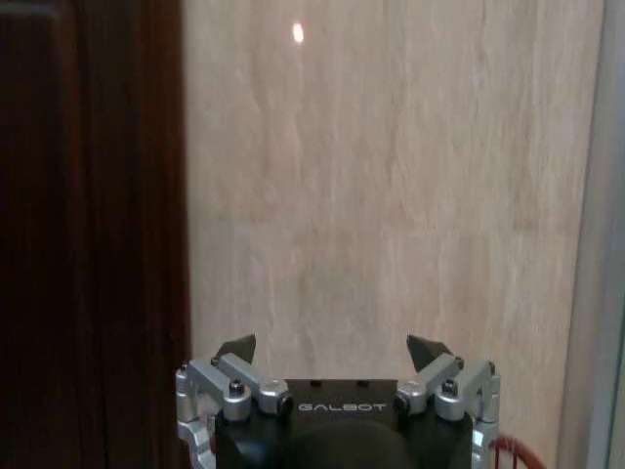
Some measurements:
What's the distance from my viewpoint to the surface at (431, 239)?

Around 0.414m.

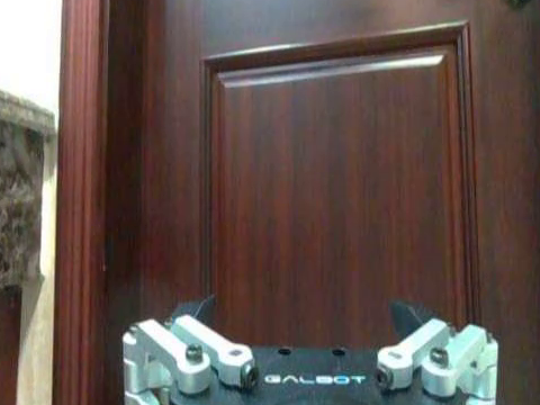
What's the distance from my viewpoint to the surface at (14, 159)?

Around 0.556m.

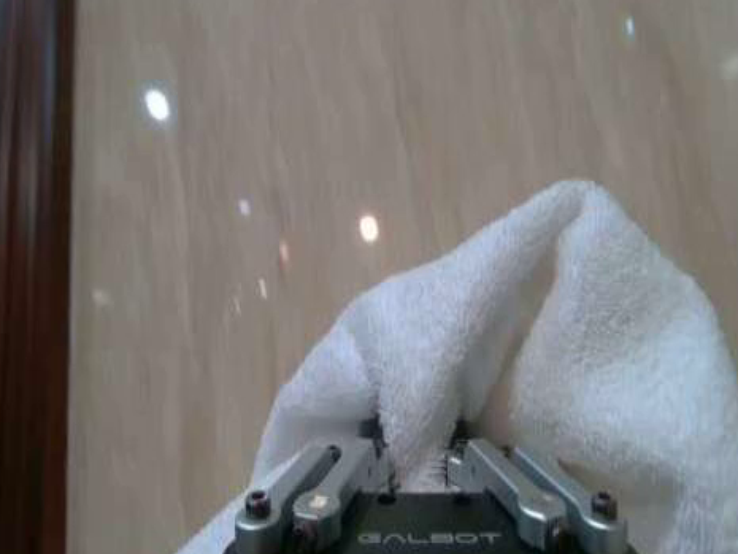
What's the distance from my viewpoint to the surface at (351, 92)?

Around 0.287m.

